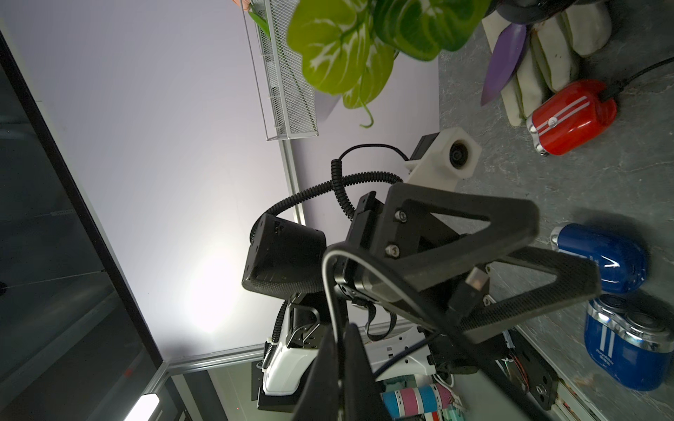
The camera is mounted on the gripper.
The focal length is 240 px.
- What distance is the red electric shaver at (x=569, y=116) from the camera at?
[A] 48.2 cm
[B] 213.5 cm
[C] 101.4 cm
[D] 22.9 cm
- D
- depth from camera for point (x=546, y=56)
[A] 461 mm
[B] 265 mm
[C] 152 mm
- B
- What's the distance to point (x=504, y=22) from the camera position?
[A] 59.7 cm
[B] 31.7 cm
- B
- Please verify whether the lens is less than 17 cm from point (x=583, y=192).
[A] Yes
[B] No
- B
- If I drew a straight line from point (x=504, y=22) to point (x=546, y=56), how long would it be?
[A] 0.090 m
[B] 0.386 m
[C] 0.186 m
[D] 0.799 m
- A
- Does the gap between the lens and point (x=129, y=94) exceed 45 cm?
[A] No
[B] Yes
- B
